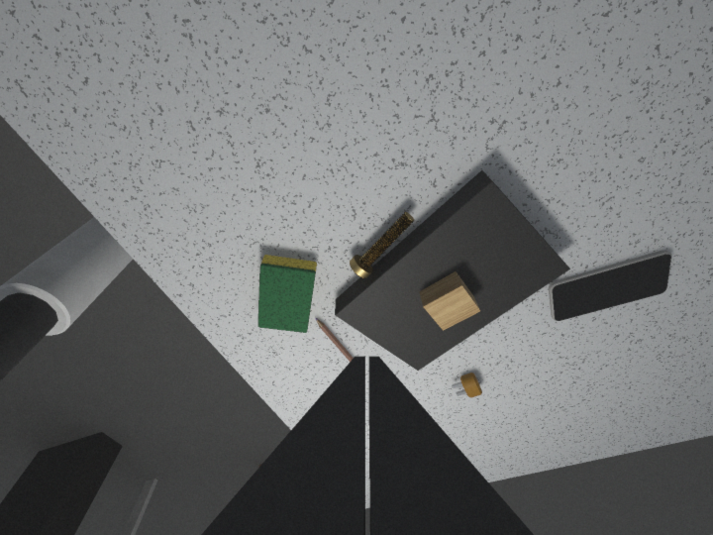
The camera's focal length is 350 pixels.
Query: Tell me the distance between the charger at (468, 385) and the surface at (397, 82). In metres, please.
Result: 0.448 m.
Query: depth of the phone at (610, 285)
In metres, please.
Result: 0.475 m.
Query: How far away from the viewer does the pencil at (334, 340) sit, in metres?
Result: 0.520 m.
